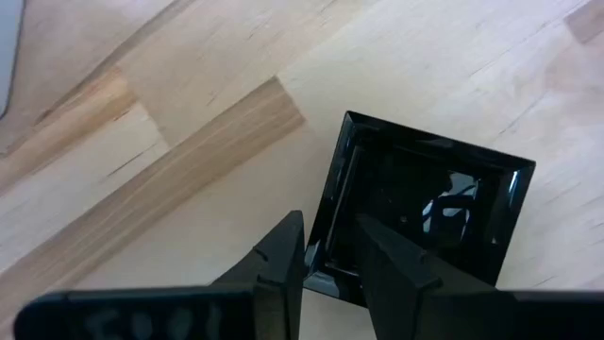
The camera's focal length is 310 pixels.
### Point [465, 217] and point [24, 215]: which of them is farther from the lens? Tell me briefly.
My answer is point [24, 215].

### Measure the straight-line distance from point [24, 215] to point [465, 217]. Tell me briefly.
Roughly 0.184 m in a straight line.

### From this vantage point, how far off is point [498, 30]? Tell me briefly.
I'd estimate 0.109 m.

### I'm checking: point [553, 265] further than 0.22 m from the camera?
no

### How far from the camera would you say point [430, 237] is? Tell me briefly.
I'd say 0.109 m.

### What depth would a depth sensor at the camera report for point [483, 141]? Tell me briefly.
It's 0.111 m away.

